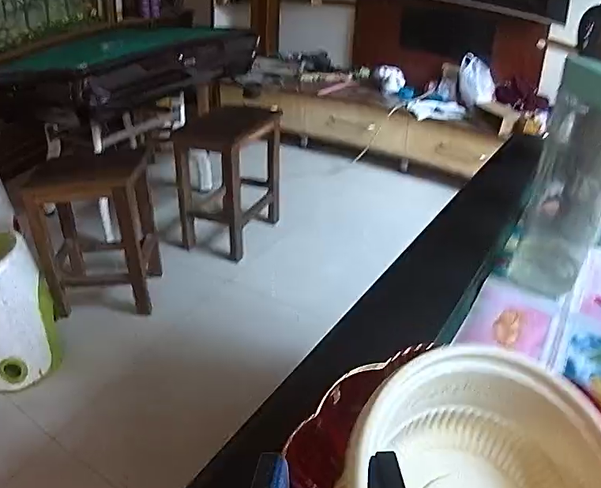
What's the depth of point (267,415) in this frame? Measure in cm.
27.9
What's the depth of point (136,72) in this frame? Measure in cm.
145.4
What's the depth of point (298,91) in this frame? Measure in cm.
252.6
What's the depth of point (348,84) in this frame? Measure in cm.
259.5
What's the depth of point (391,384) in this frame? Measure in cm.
17.2
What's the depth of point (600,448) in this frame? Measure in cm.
16.7
